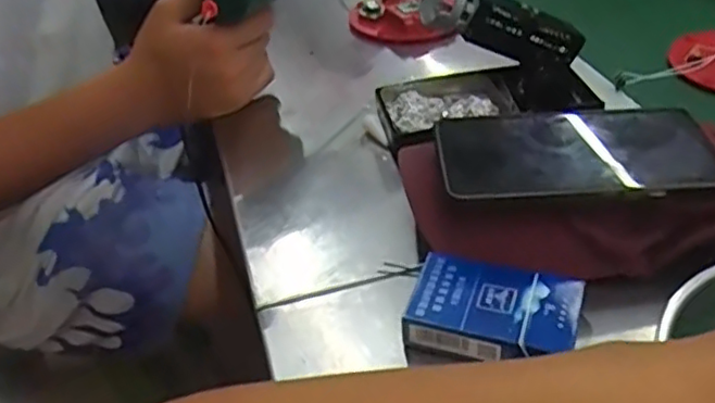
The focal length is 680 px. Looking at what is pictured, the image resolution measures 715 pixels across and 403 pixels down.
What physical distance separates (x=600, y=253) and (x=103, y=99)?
401mm

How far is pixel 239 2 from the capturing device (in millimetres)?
522

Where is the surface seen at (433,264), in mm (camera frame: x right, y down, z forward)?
(44, 36, 395)

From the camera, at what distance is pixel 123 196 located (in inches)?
29.87

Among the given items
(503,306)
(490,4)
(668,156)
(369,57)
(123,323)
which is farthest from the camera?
(123,323)

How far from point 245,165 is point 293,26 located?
13.9 cm

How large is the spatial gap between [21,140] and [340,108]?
29.9 cm

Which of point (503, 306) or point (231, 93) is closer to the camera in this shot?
point (503, 306)

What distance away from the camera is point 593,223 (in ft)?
1.290

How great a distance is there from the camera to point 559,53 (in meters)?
0.516

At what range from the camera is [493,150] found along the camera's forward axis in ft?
1.392

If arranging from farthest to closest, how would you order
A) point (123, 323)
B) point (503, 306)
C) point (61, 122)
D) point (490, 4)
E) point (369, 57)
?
point (123, 323) → point (369, 57) → point (61, 122) → point (490, 4) → point (503, 306)

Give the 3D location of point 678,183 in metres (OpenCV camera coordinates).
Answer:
(0.185, -0.011, 0.391)

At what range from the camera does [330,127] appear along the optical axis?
71.1 cm

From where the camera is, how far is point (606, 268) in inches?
15.91

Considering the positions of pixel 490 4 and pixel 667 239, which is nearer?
pixel 667 239

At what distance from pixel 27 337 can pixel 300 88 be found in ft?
1.329

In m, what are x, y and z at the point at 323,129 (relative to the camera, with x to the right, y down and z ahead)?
(-0.035, -0.074, 0.709)

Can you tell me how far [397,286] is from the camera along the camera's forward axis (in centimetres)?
42.2

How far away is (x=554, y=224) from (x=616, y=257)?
4.4 centimetres

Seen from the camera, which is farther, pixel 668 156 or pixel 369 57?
pixel 369 57

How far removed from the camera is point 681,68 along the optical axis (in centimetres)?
58.8

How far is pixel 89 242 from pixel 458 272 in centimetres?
47.6
